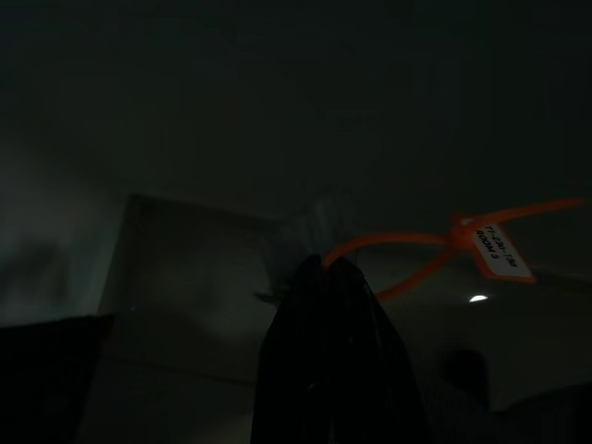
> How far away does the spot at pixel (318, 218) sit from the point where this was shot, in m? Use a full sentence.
The camera is separated from the spot at pixel (318, 218) by 0.126 m.
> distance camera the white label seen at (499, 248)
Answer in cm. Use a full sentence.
In camera coordinates, the white label seen at (499, 248) has a depth of 10.4 cm.
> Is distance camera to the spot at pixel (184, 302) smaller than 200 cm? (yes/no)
Yes.
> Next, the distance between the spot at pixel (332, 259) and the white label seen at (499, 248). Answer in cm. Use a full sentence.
The distance of the spot at pixel (332, 259) from the white label seen at (499, 248) is about 4.8 cm.
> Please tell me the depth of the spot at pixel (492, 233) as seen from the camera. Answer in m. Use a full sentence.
The spot at pixel (492, 233) appears at a camera distance of 0.109 m.
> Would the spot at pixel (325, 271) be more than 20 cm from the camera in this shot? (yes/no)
No.
